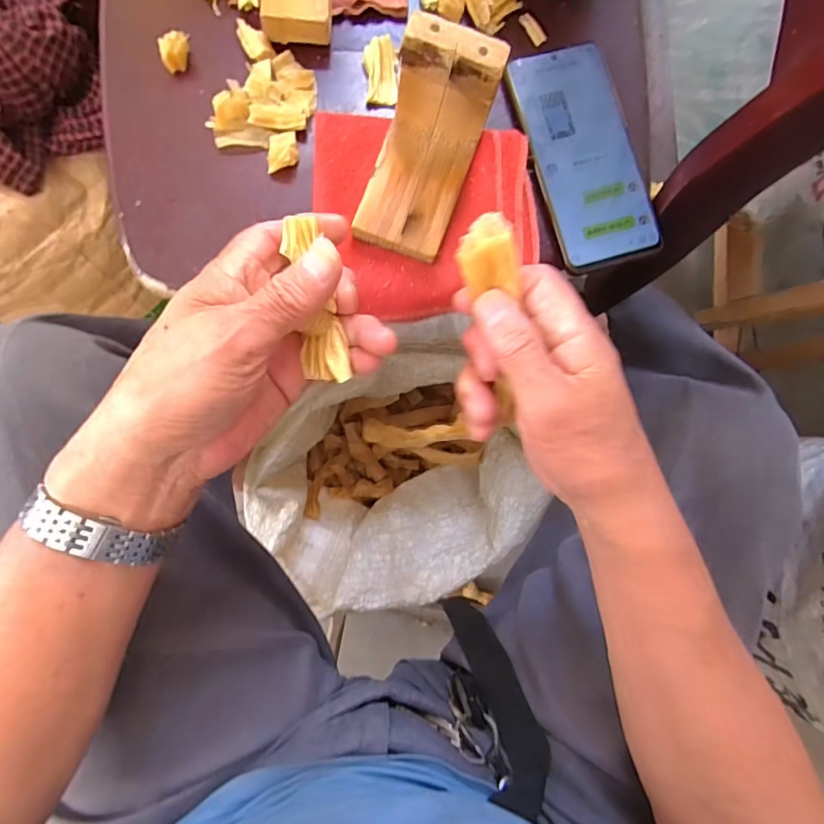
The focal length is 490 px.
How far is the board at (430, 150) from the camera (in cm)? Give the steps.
Edge pixels: (463, 25), (388, 250)
Actual size across the view ≈ 14.7 cm
Apparent size = √((463 - 388)² + (250 - 25)²) = 237 px
Depth = focal length × actual size / apparent size = 490 × 14.7 / 237 = 30.4 cm
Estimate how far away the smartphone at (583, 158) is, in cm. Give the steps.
Edge pixels: (550, 51), (618, 262)
Actual size across the view ≈ 16.1 cm
Apparent size = √((618 - 550)² + (262 - 51)²) = 222 px
Depth = focal length × actual size / apparent size = 490 × 16.1 / 222 = 35.5 cm
